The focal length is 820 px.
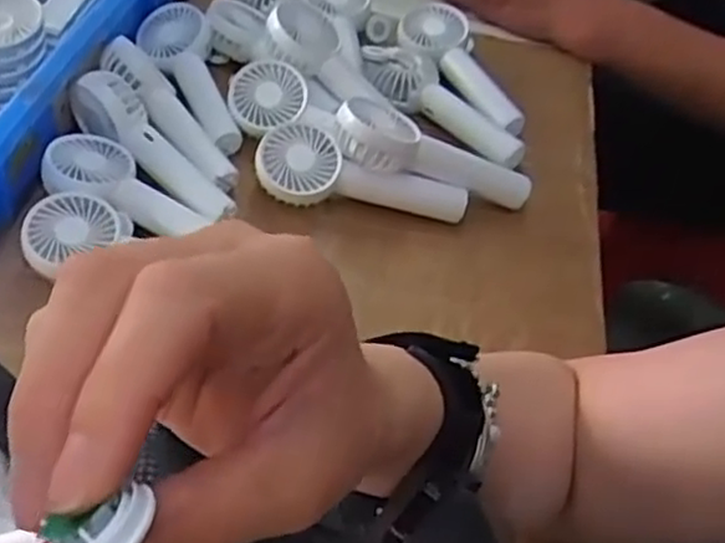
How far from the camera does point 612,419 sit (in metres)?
0.356

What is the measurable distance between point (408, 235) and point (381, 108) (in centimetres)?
9.0

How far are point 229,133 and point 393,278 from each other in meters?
0.160

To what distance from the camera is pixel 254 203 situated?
22.31 inches

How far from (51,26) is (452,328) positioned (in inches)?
13.60

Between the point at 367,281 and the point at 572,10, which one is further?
the point at 572,10

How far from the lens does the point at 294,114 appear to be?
58.8cm

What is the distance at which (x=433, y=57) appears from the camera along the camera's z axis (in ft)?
2.188

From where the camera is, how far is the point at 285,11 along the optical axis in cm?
59.6

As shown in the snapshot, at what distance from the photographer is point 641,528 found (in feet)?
1.178

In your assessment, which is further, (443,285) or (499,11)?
(499,11)

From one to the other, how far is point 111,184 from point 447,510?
13.39 inches

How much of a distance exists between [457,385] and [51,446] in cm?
17.2

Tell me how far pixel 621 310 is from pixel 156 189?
1.129 metres

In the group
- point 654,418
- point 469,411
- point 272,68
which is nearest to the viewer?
point 469,411

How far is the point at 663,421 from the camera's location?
33.5 centimetres

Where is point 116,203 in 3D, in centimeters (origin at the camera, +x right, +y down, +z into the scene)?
(-15.5, -4.3, 50.9)

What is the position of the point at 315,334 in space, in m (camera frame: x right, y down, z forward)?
(-0.010, 0.014, 0.179)

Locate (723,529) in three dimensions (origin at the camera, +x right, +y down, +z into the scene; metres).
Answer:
(0.141, 0.102, 0.332)

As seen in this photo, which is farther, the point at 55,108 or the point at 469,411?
the point at 55,108

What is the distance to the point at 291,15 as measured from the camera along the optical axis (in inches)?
23.57

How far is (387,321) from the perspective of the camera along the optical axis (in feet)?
1.712

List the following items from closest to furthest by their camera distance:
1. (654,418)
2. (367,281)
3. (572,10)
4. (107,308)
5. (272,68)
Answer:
1. (107,308)
2. (654,418)
3. (367,281)
4. (272,68)
5. (572,10)
